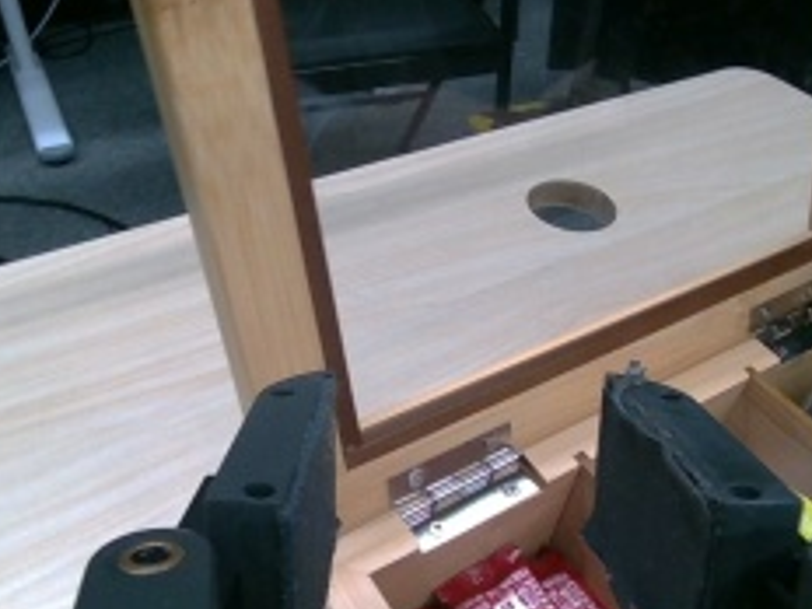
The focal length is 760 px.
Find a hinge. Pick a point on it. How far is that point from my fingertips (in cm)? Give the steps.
Where the fingertips would meet: pixel (470, 449), depth ≈ 11.4 cm
Hinge: pixel (796, 323), depth ≈ 25.0 cm
Ahead = object depth - fingertip depth = 25.0 - 11.4 = 13.6 cm
Right of the fingertips ≈ 11.9 cm
Down from the fingertips ≈ -3.2 cm
Straight-line distance = √(ahead² + right² + down²) = √(13.6² + 11.9² + (-3.2)²) = 18.4 cm
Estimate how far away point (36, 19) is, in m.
1.758
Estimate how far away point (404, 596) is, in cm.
19.8
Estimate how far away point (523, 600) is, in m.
0.198
